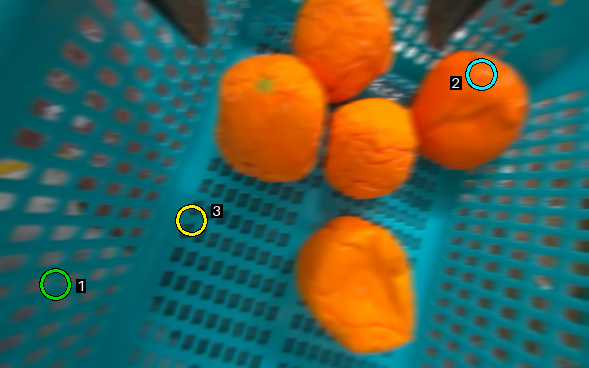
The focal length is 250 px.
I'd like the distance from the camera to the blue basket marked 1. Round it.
0.12 metres.
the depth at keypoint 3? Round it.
0.18 metres.
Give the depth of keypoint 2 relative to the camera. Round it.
0.13 metres.
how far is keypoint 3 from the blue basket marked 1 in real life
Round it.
0.07 metres.
